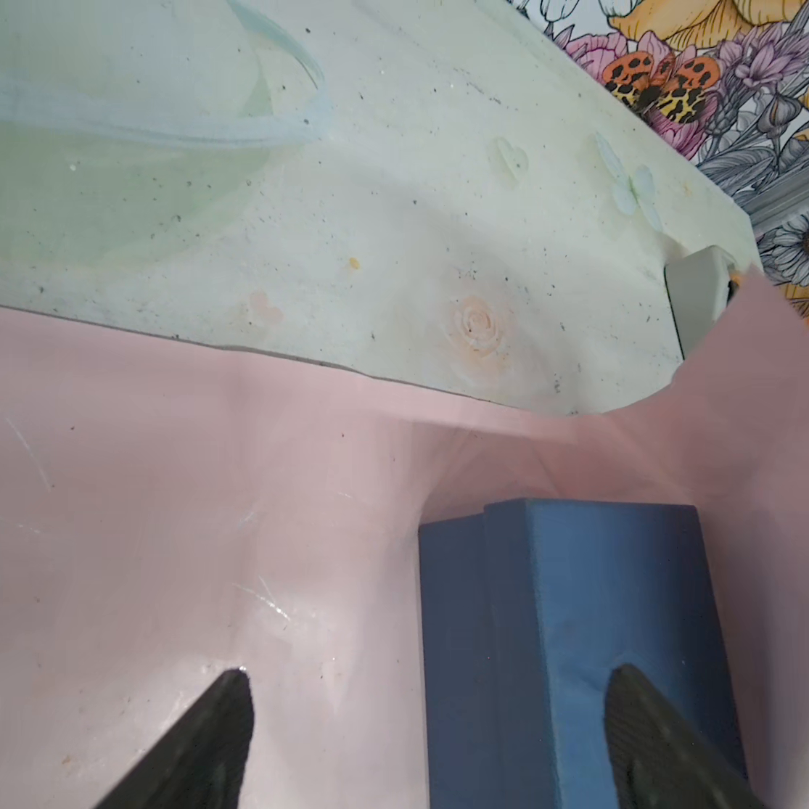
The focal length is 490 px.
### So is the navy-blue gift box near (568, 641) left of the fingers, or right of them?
Right.

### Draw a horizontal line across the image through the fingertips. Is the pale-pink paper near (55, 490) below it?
No.

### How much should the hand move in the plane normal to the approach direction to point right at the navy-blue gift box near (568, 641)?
51 mm right, 61 mm down.

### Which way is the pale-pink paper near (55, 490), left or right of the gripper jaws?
Left.

